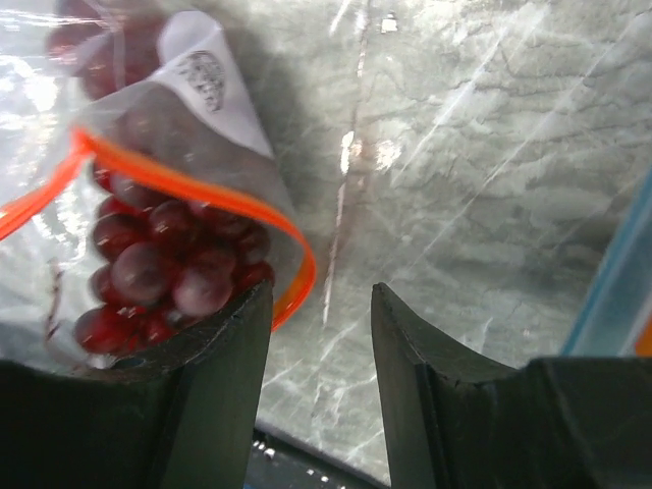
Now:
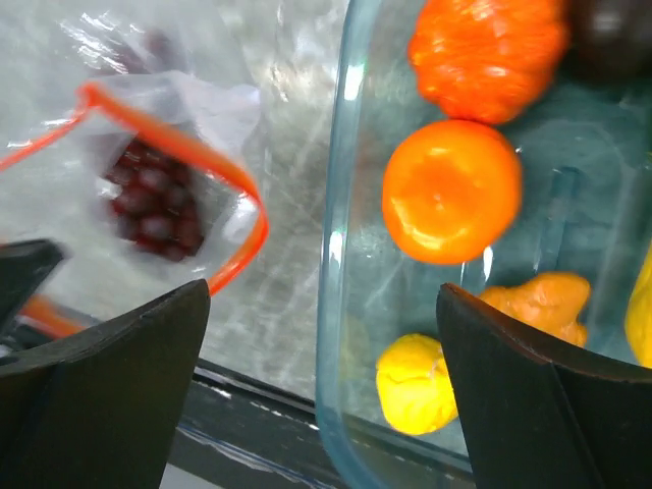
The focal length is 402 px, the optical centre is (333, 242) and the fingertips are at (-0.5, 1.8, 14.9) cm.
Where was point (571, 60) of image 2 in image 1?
out of view
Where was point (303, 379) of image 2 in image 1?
[382, 463]
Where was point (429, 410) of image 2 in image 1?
out of view
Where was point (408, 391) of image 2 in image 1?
out of view
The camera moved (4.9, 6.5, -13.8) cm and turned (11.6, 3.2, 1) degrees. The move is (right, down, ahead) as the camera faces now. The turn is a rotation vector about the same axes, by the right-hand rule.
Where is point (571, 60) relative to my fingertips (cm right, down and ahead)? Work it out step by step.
Match in image 1: out of view, so can't triangulate
Depth by eye ≈ 19.8 cm
Right of the camera ≈ 11.9 cm
Down from the camera ≈ -9.1 cm
Offset = (right, down, depth) − fingertips = (11.9, -9.1, 19.8) − (-0.5, 1.8, 14.9) = (12.4, -10.9, 4.9) cm
If I closed now, would that point be between the fingertips? no
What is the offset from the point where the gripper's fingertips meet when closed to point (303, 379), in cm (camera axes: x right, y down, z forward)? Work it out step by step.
Match in image 1: (382, 463)
Lens distortion: small
Without the rotation = (382, 463) rotated by (-11.6, -3.2, -1) degrees = (370, 581)
Shift in y = 581 − 379 = 202 px
Pixels from centre = 581 − 242 = 339 px
Depth = (focal length × move down − pixels from centre × move ahead) ÷ shift = (402 × 6.5 − 339 × (-13.8)) ÷ 202 = (2613 − (-4678.2)) ÷ 202 = 7291.2 ÷ 202 = 36.1 cm
Right of the camera = (x − centre x) × depth ÷ focal length = (303 − 333) × 36.1 ÷ 402 = -2.7 cm
Down from the camera = (y − centre y) × depth ÷ focal length = (379 − 242) × 36.1 ÷ 402 = 12.3 cm
Offset = (right, down, depth) − fingertips = (-2.7, 12.3, 36.1) − (-0.5, 1.8, 14.9) = (-2.2, 10.5, 21.2) cm
If I closed now, would that point be between the fingertips? no
